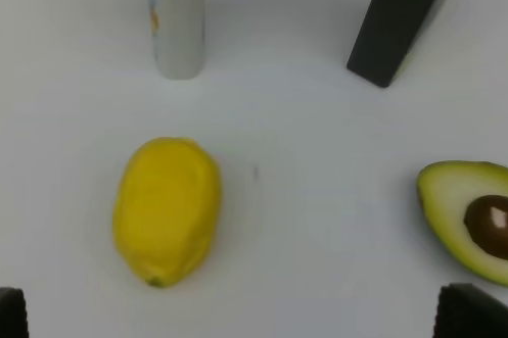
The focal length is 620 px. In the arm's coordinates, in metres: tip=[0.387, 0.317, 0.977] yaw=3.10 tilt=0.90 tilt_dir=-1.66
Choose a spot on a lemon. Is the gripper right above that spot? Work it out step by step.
Lemon: pixel (167, 208)
Where the gripper would land: below the picture
Offset right in the picture ≈ -0.018 m
Offset up in the picture ≈ 0.096 m
Picture right, in the arm's axes = (cos(yaw), sin(yaw)) = (cos(3.10), sin(3.10)) = (-0.999, 0.042)
Picture up, in the arm's axes = (-sin(yaw), cos(yaw)) = (-0.042, -0.999)
Move = offset right * picture right + offset up * picture up = -0.018 * (-0.999, 0.042) + 0.096 * (-0.042, -0.999) = (0.014, -0.097) m
Target = tip + move = (0.387, 0.317) + (0.014, -0.097) = (0.401, 0.220) m
Distance to move = sqrt(0.014^2 + (-0.097)^2) = 0.098 m
Lined up (within 0.02 m)? 0.098 >= 0.02, so no
